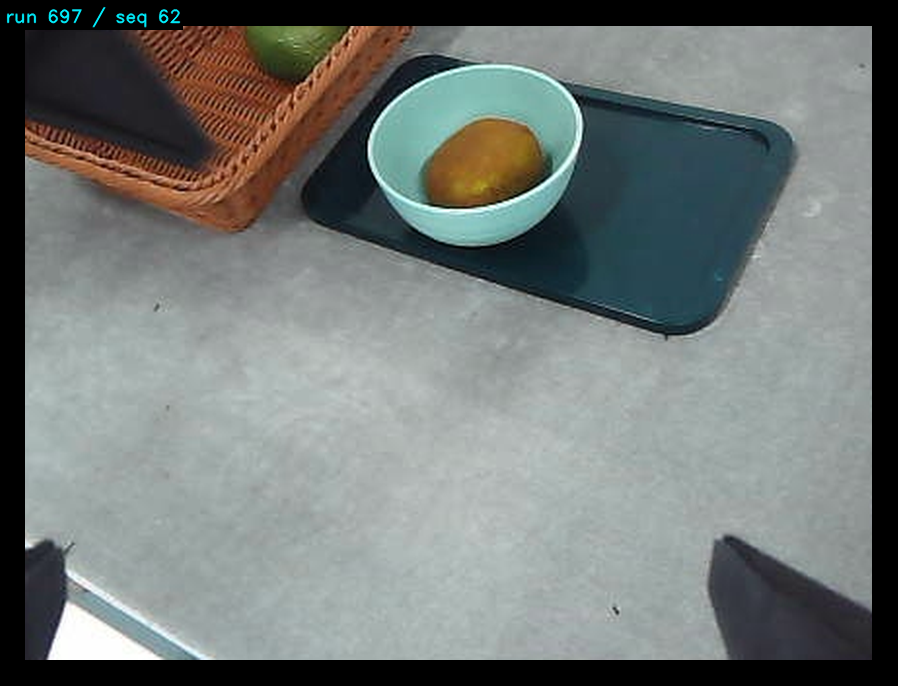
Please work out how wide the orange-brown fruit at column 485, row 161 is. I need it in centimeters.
roughly 7 cm
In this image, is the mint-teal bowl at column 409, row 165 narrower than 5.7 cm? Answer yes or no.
no
